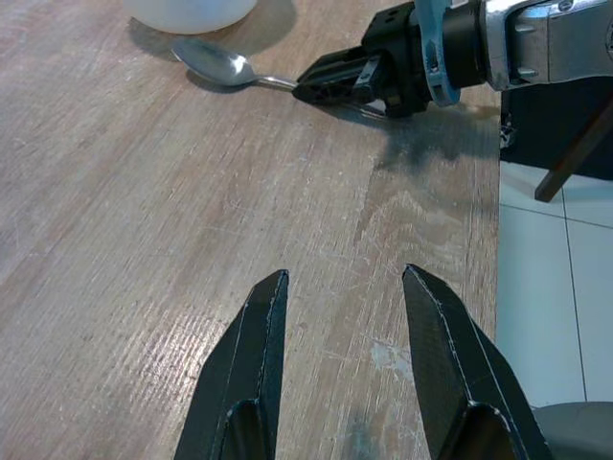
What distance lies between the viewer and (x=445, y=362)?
0.244 feet

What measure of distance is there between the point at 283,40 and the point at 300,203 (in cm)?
18.0

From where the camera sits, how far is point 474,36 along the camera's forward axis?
0.754 feet

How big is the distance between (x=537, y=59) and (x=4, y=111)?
0.36m

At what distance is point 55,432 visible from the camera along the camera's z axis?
0.17 meters

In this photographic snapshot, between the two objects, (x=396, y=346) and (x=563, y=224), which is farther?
(x=563, y=224)

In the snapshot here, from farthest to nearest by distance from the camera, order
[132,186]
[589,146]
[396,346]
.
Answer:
[589,146]
[132,186]
[396,346]

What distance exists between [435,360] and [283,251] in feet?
0.51

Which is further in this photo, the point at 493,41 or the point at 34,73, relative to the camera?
the point at 34,73

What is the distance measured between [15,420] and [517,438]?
0.677 feet

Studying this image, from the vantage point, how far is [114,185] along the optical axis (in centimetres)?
25.2

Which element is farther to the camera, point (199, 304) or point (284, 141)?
point (284, 141)

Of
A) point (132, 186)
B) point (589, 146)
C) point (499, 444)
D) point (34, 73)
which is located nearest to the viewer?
point (499, 444)

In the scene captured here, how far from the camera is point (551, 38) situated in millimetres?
215

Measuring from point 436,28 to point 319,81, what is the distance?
0.09 metres

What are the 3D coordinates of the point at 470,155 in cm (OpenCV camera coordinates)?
(11.2, -5.1, 27.6)

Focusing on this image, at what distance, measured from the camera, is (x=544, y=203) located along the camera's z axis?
104.2 centimetres

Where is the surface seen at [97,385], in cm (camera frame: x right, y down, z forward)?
(-10.2, 7.5, 18.3)

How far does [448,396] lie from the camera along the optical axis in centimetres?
7.2

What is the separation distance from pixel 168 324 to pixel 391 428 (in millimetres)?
121

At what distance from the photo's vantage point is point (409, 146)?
280mm

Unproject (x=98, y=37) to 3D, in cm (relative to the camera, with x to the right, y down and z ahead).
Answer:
(-19.1, -16.9, 34.4)

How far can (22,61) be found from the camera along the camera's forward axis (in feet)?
1.06
